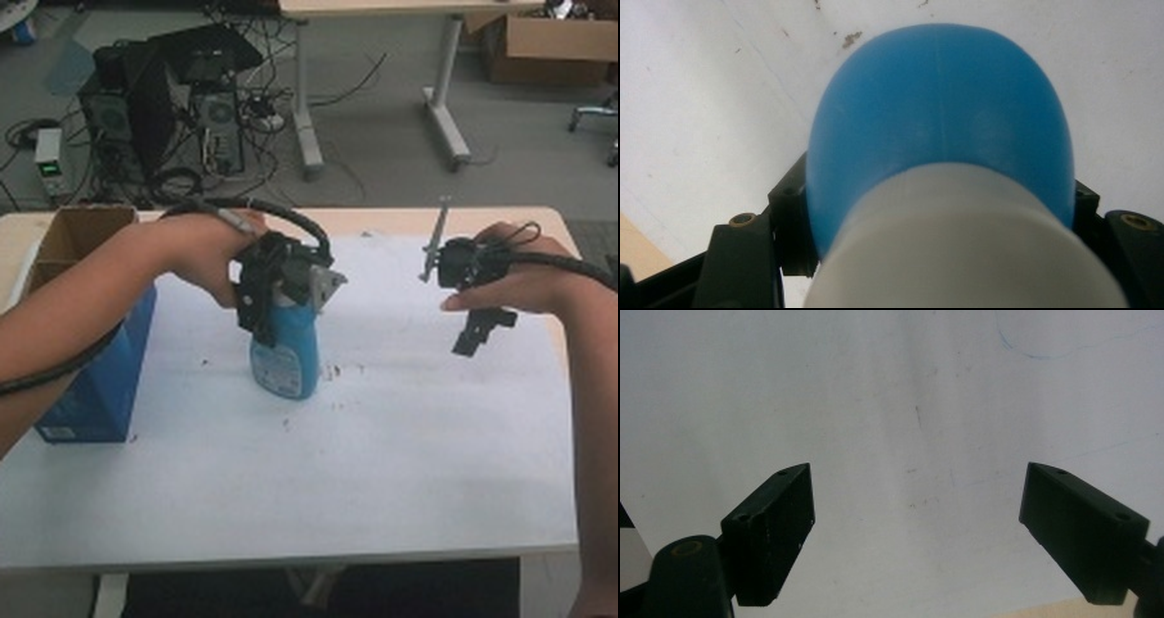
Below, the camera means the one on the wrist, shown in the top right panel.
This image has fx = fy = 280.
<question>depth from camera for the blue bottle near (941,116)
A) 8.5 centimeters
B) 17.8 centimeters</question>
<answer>A) 8.5 centimeters</answer>
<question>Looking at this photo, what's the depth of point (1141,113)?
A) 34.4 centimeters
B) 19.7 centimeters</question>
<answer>B) 19.7 centimeters</answer>
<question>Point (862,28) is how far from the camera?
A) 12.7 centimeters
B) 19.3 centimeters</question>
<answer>B) 19.3 centimeters</answer>
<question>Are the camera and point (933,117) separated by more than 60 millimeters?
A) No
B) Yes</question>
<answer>B) Yes</answer>
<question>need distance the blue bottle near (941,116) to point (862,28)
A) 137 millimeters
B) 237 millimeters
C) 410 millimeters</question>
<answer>A) 137 millimeters</answer>
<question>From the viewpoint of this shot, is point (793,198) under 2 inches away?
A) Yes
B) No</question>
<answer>B) No</answer>
